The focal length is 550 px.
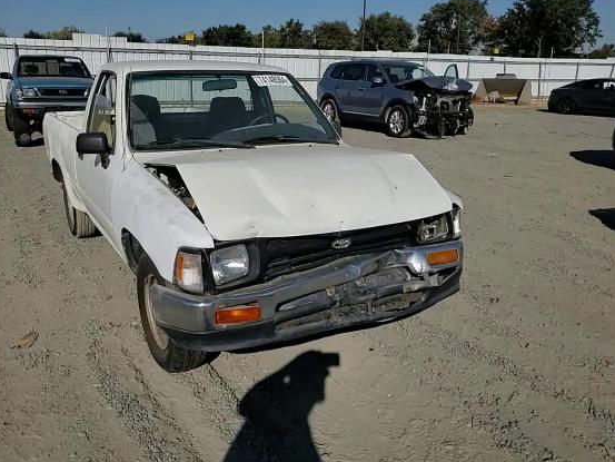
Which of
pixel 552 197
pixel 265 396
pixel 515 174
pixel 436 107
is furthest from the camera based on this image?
pixel 436 107

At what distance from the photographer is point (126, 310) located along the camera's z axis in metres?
4.20

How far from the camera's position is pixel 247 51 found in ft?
80.7

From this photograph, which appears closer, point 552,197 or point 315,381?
point 315,381

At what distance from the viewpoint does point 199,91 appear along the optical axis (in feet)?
14.7

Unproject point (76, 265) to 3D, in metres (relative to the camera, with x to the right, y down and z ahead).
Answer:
(-2.13, 0.32, 5.09)

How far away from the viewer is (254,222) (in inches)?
112

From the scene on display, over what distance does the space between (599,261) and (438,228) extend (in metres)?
2.84

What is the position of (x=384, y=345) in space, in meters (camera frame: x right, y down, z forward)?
(0.52, 0.77, 3.74)

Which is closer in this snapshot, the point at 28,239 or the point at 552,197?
the point at 28,239

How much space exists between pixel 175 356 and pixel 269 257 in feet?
2.90

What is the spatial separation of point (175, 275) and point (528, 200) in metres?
6.26

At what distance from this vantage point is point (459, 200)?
366 centimetres

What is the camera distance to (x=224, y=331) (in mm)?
2756

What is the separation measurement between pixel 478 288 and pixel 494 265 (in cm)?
64

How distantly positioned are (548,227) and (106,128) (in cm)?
494

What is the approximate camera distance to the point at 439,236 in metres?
3.45

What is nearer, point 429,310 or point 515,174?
point 429,310

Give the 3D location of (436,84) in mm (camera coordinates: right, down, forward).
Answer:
(3153, -3588, 13524)

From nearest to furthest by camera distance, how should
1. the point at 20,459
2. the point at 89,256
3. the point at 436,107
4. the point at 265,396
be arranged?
the point at 20,459 → the point at 265,396 → the point at 89,256 → the point at 436,107

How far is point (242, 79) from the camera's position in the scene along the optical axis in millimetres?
4580

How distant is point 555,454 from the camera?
2697 mm

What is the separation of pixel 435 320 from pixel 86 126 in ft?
11.2
